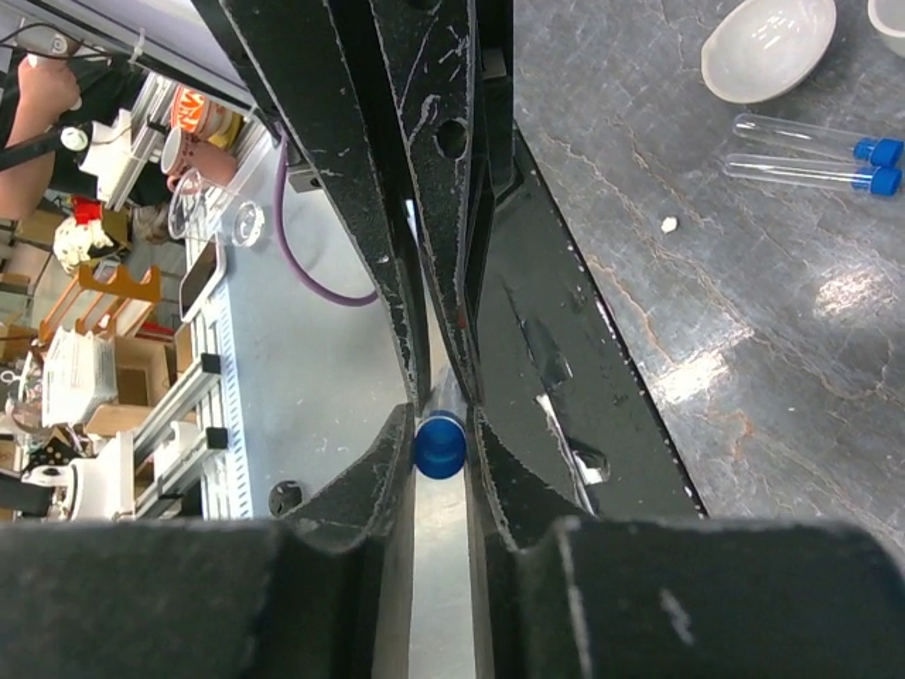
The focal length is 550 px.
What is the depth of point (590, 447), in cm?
35.1
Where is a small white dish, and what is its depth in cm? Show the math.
Pixel: (768, 45)
Opposite edges: (702, 52), (825, 52)
Size in pixels = 825 - 702 = 123 px
Real size ≈ 6.4 cm
Depth = focal length · real size / size in pixels = 550 · 6.4 / 123 = 28.6 cm
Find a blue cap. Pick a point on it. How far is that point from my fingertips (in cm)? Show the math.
Where the fingertips would meet: pixel (442, 418), depth ≈ 14.9 cm
Blue cap: pixel (441, 446), depth ≈ 12.9 cm
Forward = object depth - fingertip depth = 12.9 - 14.9 = -2.0 cm
Right of the fingertips ≈ 0.0 cm
Down from the fingertips ≈ 0.4 cm
Straight-line distance = √(forward² + right² + down²) = √((-2.0)² + 0.0² + 0.4²) = 2.0 cm
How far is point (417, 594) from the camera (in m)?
0.429
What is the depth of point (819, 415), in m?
0.270
